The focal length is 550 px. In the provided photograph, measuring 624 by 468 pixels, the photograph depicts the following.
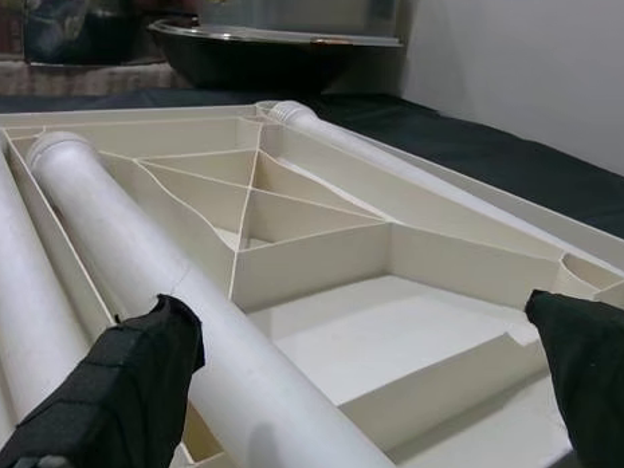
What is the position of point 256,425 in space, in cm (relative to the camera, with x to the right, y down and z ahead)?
(-1.4, 5.0, 14.1)

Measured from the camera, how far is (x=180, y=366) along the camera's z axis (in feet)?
0.317

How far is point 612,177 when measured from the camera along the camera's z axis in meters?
0.608

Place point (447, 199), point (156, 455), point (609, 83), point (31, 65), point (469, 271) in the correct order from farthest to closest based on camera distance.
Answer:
point (31, 65) → point (609, 83) → point (447, 199) → point (469, 271) → point (156, 455)

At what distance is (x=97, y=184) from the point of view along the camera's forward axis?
0.316m

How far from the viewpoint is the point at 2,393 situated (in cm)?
19.4

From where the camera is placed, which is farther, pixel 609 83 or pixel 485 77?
pixel 485 77

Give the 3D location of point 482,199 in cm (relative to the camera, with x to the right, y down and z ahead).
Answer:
(12.8, -2.6, 40.3)

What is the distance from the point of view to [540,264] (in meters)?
0.302

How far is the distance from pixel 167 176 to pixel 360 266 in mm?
159

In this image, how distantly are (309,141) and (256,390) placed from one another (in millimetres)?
406

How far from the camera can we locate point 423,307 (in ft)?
1.009

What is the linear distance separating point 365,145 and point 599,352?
1.395ft

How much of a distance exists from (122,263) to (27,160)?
200 mm

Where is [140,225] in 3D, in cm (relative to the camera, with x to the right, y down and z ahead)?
(-8.1, -0.4, 26.2)

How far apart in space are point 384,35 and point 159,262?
815mm

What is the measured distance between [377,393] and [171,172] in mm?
259

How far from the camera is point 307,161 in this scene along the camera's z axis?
524 millimetres

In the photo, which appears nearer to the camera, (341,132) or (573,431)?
(573,431)

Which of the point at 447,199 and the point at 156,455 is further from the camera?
the point at 447,199

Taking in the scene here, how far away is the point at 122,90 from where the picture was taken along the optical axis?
1.087 m

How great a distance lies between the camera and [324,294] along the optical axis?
12.38 inches

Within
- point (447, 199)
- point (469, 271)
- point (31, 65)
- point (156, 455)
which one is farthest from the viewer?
point (31, 65)
